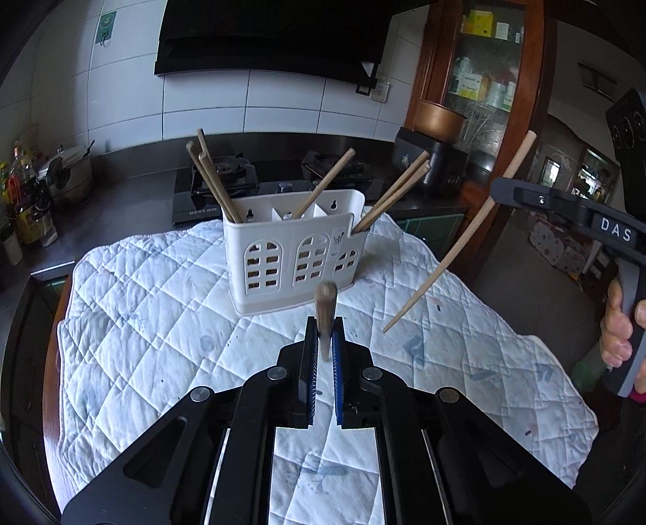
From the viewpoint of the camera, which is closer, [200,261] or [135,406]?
[135,406]

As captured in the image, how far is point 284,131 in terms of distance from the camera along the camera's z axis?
941 millimetres

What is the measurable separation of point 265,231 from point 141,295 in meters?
0.240

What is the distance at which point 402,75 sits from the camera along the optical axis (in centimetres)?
97.6

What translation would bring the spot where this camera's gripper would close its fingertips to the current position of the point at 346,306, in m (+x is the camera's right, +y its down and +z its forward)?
(0.031, 0.032, 0.239)

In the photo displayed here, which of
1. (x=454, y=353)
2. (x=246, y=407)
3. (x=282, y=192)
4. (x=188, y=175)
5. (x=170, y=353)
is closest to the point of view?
(x=246, y=407)

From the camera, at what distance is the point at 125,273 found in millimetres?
327

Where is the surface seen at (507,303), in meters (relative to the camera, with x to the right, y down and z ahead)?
(1.596, 0.366, 1.746)

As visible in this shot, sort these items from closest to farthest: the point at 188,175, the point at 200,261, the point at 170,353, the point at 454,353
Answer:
the point at 170,353, the point at 454,353, the point at 200,261, the point at 188,175

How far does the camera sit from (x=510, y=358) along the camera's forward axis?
0.312m

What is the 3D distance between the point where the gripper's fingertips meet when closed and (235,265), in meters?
0.177

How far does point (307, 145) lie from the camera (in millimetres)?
1006

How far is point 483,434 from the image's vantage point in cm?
4.8

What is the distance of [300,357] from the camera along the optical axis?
0.305 ft

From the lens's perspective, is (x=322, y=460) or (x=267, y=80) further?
(x=267, y=80)

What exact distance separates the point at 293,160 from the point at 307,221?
2.645ft

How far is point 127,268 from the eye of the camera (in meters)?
0.336

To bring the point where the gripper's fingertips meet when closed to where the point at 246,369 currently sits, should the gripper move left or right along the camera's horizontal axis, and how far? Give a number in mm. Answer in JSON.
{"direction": "left", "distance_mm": 92}

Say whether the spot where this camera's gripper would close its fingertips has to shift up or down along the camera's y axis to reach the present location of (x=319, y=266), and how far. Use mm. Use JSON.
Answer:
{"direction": "up", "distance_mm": 28}

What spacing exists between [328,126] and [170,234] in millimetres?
875

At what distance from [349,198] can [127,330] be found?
0.376 m

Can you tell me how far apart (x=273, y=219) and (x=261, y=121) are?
0.780 meters

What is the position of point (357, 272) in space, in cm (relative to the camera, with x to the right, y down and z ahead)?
(5.5, 1.9, 43.5)

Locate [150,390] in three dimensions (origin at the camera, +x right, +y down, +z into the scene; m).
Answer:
(-0.200, 0.147, 0.203)

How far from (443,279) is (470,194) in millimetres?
759

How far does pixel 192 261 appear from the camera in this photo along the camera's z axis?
0.384 m

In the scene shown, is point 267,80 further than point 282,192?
Yes
